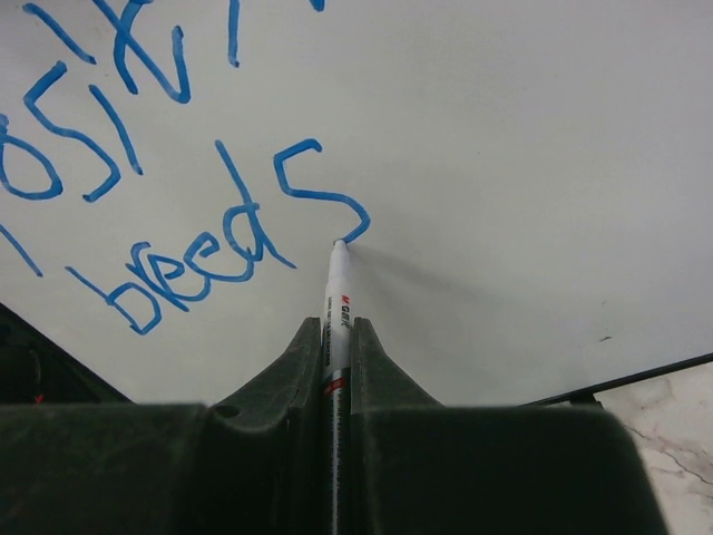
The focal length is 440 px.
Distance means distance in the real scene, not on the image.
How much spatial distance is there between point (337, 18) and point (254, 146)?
0.06 m

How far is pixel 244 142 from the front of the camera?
167 mm

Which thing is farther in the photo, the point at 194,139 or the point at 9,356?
the point at 9,356

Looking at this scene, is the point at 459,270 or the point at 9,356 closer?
the point at 459,270

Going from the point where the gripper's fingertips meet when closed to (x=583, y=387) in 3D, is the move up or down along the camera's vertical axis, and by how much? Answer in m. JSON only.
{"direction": "down", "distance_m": 0.046}

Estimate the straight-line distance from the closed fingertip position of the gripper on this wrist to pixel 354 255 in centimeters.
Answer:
5.4

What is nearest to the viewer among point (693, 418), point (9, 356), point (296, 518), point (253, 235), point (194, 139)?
point (296, 518)

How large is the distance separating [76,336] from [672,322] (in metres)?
0.31

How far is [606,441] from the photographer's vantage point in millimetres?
34

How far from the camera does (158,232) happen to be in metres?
0.20

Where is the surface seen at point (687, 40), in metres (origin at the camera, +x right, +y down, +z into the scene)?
(0.105, -0.073, 0.139)

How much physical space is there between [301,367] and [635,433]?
24.1 centimetres

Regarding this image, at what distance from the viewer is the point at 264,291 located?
0.21m

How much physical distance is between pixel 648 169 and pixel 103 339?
27.4cm

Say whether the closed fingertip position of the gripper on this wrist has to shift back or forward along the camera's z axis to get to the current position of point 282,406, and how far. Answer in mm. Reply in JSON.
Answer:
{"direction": "back", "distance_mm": 72}

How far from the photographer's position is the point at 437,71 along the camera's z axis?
14.8cm

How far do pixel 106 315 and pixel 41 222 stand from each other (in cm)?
5.8

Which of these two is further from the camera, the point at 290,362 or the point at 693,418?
the point at 693,418

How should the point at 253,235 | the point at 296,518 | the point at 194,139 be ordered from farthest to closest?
the point at 253,235, the point at 194,139, the point at 296,518

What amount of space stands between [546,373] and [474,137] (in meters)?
0.14

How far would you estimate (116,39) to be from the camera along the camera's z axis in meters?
0.15

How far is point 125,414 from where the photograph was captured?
3.5cm

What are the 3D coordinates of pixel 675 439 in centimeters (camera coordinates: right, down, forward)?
(17.8, 9.5, 24.3)

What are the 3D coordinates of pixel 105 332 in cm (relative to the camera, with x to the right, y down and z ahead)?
(-13.8, 3.4, 23.6)

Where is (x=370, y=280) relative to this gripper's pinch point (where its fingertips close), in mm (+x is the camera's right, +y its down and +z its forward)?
(11, -15, 55)

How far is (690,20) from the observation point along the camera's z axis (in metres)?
0.14

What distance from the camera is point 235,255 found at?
0.657ft
